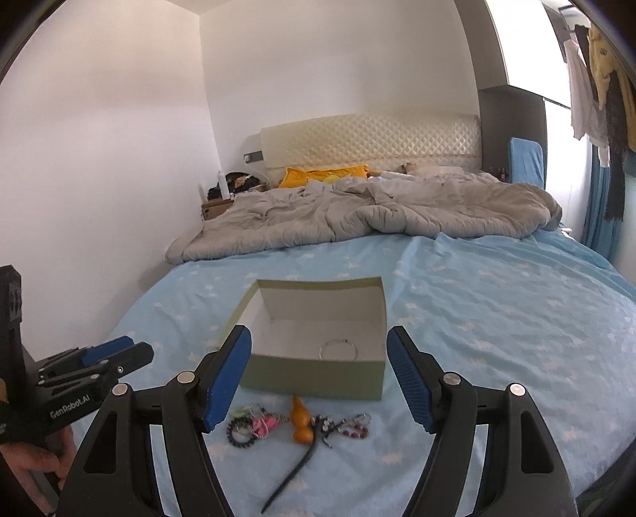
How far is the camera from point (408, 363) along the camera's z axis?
0.086 meters

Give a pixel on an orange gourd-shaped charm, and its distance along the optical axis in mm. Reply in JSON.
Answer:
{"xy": [300, 426], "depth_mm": 278}

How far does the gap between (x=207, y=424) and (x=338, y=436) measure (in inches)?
11.49

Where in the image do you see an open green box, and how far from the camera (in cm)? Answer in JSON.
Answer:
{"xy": [314, 374], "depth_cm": 29.7}

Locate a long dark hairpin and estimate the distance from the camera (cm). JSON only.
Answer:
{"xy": [294, 473], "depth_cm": 22.3}

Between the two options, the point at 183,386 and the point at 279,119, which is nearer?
the point at 183,386

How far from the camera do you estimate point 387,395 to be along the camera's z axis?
1.045 ft

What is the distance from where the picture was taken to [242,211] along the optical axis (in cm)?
112.0

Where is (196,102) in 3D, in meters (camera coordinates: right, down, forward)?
(-0.960, -1.310, 1.479)

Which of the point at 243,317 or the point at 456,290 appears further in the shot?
the point at 456,290

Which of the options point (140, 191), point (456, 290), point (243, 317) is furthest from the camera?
point (140, 191)

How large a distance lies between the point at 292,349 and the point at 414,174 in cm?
140.3

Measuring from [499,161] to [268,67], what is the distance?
6.382ft

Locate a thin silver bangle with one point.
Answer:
[340,350]

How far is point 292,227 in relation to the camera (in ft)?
2.684

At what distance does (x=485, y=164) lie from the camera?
1.446 m

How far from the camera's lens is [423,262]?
0.620m

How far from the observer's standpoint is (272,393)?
351mm

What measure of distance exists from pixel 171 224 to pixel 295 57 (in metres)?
1.559

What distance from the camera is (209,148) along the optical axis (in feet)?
5.704

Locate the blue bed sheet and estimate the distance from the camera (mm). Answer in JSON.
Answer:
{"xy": [497, 318], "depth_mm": 392}

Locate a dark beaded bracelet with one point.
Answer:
[241, 432]

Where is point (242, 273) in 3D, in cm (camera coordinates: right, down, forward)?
(-21.8, 2.4, 71.1)
